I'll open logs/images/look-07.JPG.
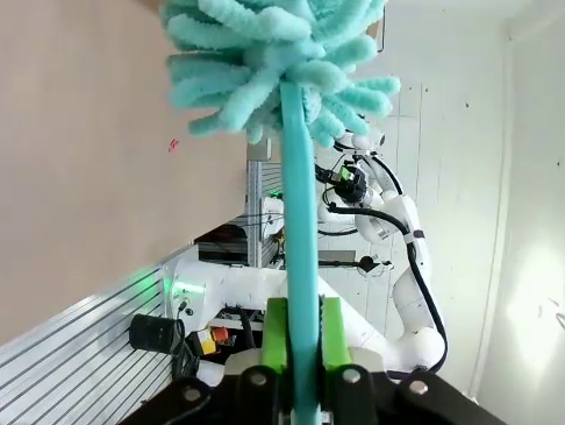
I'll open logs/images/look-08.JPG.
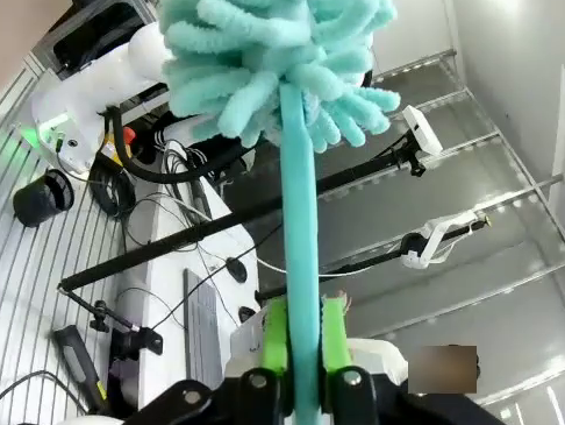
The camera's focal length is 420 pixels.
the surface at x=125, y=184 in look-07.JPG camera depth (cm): 55.6
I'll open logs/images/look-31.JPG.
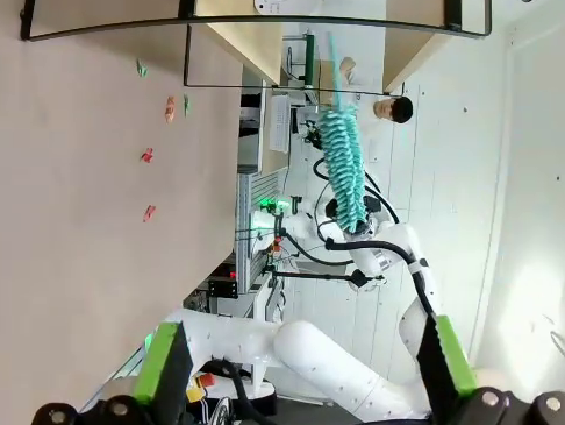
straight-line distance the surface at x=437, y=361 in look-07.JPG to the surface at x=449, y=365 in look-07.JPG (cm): 362.3
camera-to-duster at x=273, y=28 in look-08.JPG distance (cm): 11.8
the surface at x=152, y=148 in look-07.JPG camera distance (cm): 63.2
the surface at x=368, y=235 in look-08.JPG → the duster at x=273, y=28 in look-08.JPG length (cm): 297.6
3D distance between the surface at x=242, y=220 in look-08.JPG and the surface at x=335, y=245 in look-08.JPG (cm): 259.4
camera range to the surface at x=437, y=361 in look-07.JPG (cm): 94.5
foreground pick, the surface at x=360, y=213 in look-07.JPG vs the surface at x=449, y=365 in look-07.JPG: surface at x=360, y=213 in look-07.JPG
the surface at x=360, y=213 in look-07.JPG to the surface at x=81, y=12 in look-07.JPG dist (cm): 92.0
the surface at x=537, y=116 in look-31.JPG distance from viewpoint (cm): 281.5
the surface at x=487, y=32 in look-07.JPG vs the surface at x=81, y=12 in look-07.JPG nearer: surface at x=81, y=12 in look-07.JPG
